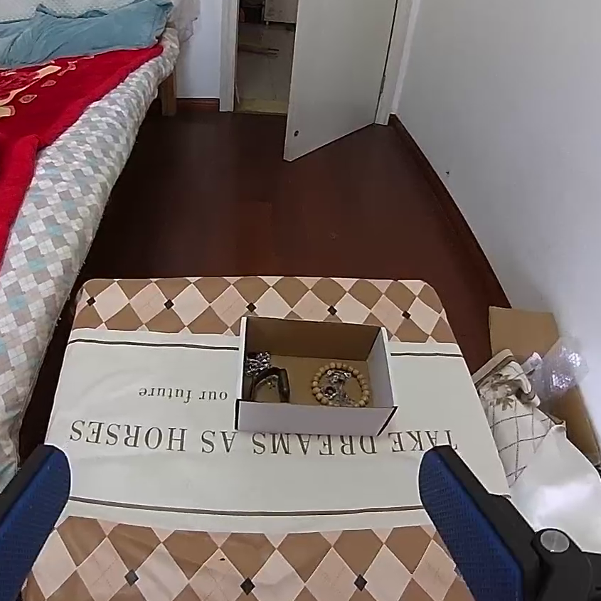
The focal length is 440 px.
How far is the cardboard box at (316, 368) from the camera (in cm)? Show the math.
True span ≈ 14.2 cm
Opposite edges: (314, 434), (319, 322)
Apparent span = sqrt((319 - 314)^2 + (434 - 322)^2) = 112 px
Depth = focal length * true span / apparent span = 440 * 14.2 / 112 = 55.8 cm
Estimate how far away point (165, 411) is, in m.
0.523
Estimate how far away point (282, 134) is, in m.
2.025
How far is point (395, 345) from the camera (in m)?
0.607
